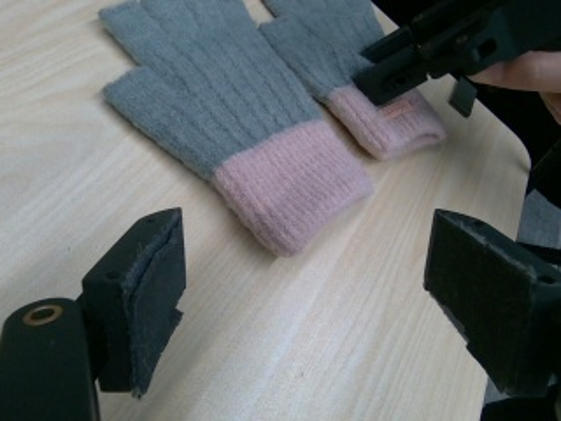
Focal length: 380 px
What's the straight distance from pixel 360,285 over to pixel 130,328 in metres? Answer in a sentence.

I get 0.145 meters.

Which of these two is further from the camera: pixel 56,144, pixel 111,262? Answer in a sentence.

Pixel 56,144 is farther.

How far away does pixel 130,328 sit from the point where this was shot in metres? Answer in a sentence.

It's 0.069 meters away.

What's the depth to pixel 535,69 in metres? Tell me briefly.

Estimated at 0.207 meters.

quick check: pixel 360,285 or pixel 46,244 closer to cam? Answer in a sentence.

It's pixel 46,244.

I want to know how far pixel 321,392 is from the camera. (Unit: metres) Answer in a sentence.

Its depth is about 0.163 meters.

Pixel 321,392 and pixel 46,244: distance in metres? Tell me briefly.

Straight line: 0.126 meters.

